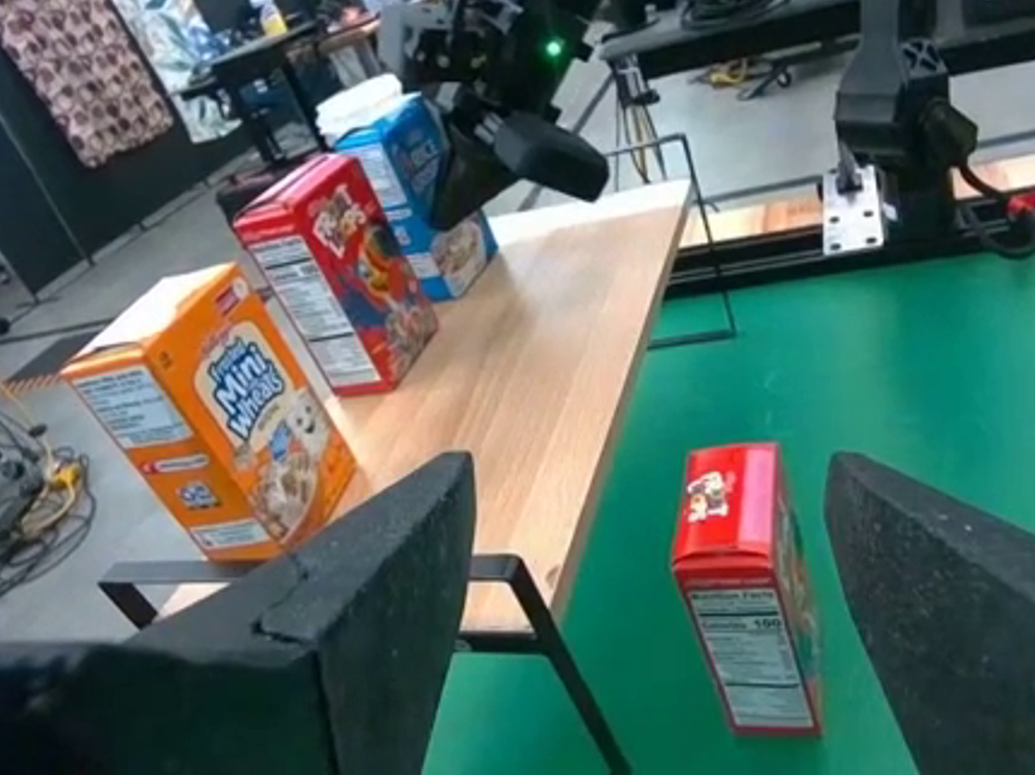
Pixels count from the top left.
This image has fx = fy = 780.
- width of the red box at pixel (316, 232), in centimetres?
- Approximately 7.5 centimetres.
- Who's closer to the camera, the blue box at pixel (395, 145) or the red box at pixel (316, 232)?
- It's the red box.
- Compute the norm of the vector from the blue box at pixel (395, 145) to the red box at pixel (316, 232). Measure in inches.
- I get 4.1 inches.
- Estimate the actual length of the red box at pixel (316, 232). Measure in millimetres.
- Approximately 126 millimetres.
